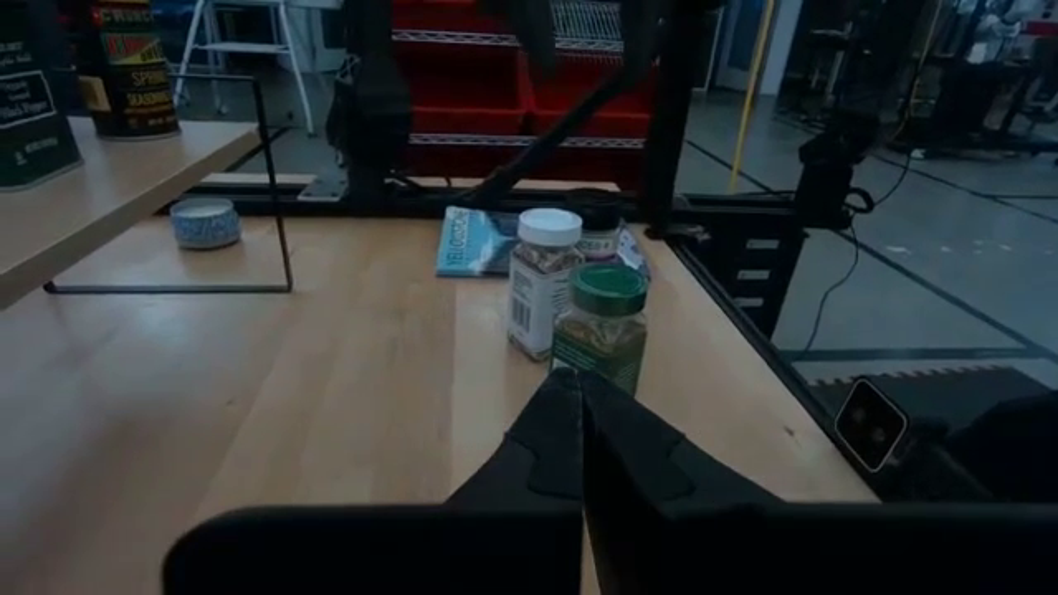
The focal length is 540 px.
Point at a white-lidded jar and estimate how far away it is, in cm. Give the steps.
Location: (546, 257)
Endpoints: (526, 352), (558, 208)
Apparent size = sqrt((558 - 526)**2 + (352 - 208)**2) = 148 px
Actual size ~ 11.0 cm
Distance = focal length * actual size / apparent size = 540 * 11.0 / 148 = 40.1 cm
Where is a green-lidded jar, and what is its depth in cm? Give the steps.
Location: (600, 329)
Endpoints: (560, 314), (646, 334)
Apparent size = sqrt((646 - 560)**2 + (334 - 314)**2) = 88 px
Actual size ~ 4.9 cm
Distance = focal length * actual size / apparent size = 540 * 4.9 / 88 = 30.1 cm
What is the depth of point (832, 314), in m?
2.222
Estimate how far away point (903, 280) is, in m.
2.571
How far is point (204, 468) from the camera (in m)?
0.297
